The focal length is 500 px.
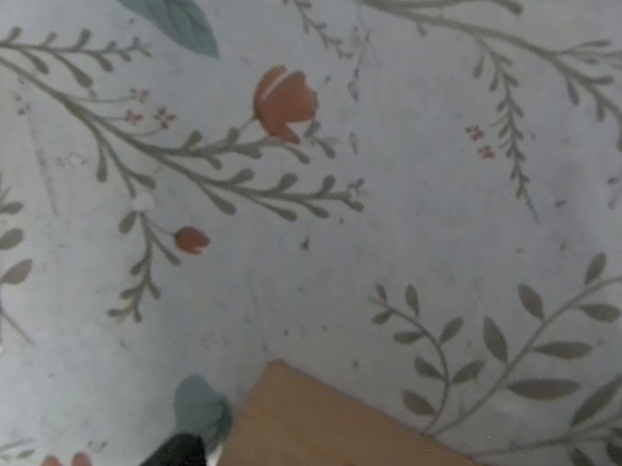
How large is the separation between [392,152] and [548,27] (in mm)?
33

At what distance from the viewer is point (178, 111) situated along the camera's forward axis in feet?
0.317

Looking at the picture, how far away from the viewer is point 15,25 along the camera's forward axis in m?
0.101

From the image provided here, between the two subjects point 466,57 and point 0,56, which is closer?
point 466,57

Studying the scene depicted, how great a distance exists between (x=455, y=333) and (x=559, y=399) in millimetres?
23

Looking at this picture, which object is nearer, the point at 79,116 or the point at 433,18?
the point at 433,18

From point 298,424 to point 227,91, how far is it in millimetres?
57

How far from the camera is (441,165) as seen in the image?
85 millimetres

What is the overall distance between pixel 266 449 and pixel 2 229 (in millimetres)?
65

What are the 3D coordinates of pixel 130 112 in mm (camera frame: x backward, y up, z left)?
(-99, 21, 31)

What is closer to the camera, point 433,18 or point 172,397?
point 433,18

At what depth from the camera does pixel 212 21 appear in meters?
0.090

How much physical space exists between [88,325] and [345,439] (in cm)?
5.5

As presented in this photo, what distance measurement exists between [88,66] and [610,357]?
107 millimetres

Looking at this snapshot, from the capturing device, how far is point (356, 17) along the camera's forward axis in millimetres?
83

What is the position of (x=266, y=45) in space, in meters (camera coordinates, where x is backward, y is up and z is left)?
(-0.089, 0.031, 0.007)

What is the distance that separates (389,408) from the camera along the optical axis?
100 mm

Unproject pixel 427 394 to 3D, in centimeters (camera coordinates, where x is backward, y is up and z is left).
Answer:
(-9.7, -2.9, -2.3)

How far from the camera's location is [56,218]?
11.0cm

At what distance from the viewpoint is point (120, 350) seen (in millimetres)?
114

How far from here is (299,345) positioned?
0.336ft
